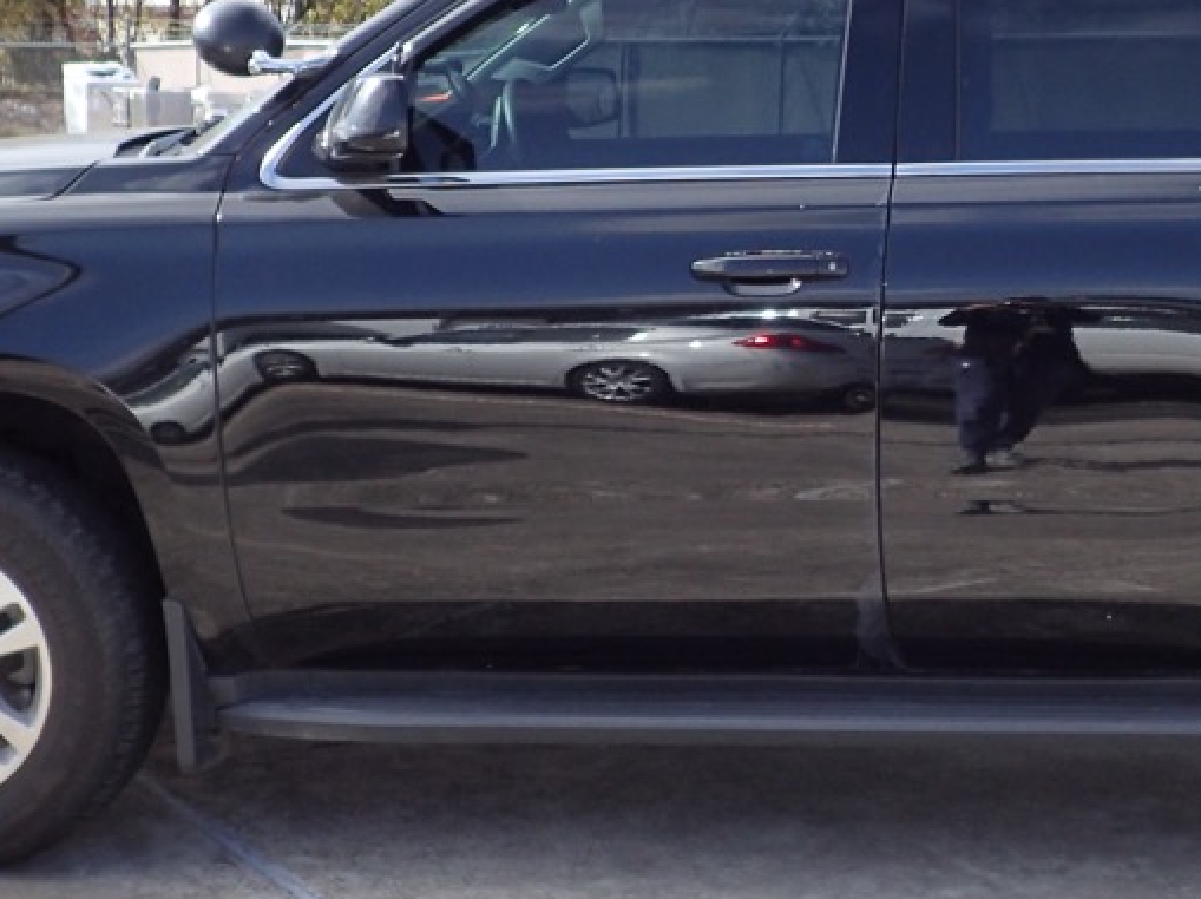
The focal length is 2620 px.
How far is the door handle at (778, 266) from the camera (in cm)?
443.4
